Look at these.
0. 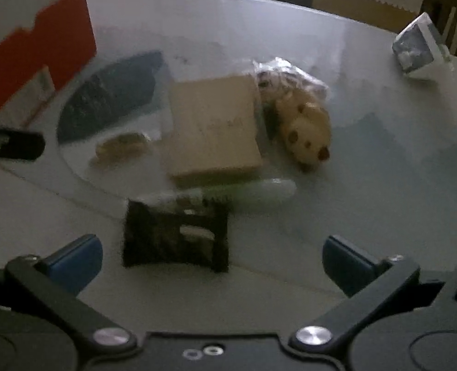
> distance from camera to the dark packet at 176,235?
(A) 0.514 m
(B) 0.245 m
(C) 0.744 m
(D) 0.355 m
(B) 0.245 m
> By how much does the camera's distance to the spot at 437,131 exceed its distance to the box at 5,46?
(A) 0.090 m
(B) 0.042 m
(A) 0.090 m
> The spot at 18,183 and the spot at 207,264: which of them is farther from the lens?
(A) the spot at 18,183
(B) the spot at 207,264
(A) the spot at 18,183
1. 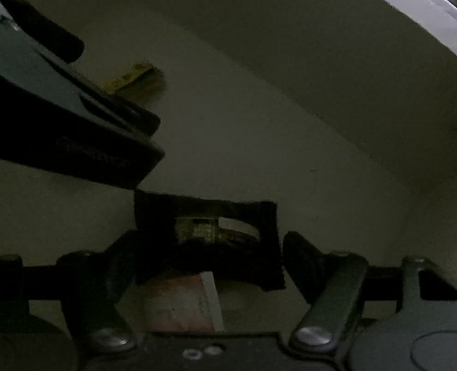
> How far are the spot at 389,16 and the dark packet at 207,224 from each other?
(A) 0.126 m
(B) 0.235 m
(A) 0.126 m
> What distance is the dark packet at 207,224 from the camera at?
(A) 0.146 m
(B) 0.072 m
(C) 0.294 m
(A) 0.146 m
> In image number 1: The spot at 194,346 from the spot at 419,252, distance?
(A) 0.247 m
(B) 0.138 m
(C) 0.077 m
(B) 0.138 m
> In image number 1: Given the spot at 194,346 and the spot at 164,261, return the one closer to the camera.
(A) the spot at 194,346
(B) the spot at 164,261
(A) the spot at 194,346
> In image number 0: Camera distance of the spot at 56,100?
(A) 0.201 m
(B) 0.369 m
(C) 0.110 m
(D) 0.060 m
(B) 0.369 m
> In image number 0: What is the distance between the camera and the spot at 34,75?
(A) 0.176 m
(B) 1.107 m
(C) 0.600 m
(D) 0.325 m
(D) 0.325 m
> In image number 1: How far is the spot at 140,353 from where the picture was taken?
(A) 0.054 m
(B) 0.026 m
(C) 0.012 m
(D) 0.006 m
(A) 0.054 m
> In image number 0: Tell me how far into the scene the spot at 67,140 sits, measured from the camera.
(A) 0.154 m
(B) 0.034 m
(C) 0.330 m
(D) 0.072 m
(C) 0.330 m
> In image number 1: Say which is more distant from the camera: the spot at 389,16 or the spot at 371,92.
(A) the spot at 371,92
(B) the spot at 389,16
(A) the spot at 371,92
